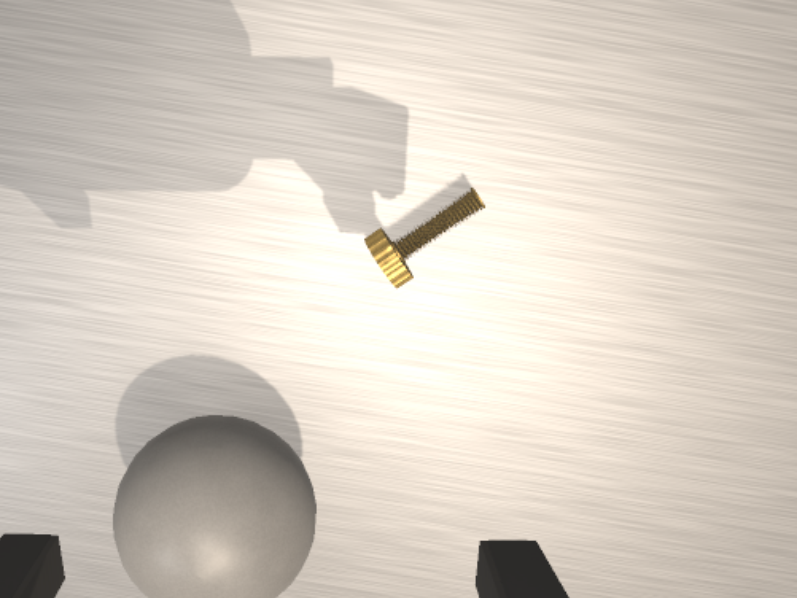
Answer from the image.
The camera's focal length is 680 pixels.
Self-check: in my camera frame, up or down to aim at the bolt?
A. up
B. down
A
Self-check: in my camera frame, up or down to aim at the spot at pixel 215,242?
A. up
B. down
A
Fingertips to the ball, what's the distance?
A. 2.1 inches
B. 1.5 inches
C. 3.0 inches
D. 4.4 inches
C
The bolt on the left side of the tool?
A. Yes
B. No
B
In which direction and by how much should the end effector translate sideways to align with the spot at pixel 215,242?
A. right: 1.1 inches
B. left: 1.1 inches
B
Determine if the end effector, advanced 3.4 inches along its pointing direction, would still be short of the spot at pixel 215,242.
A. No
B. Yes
B
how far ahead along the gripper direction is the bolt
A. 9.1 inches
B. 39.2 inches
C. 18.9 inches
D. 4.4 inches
D
